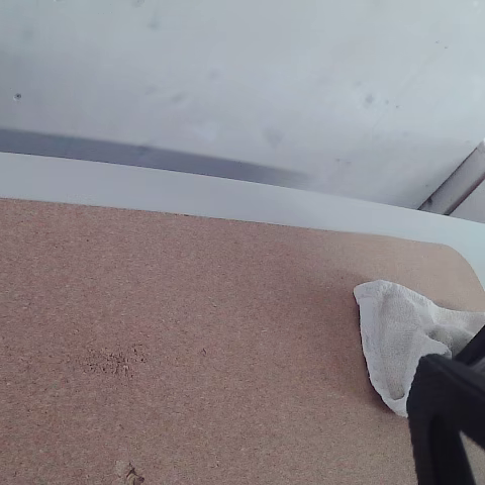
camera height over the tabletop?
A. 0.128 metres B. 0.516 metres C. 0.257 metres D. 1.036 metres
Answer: C.
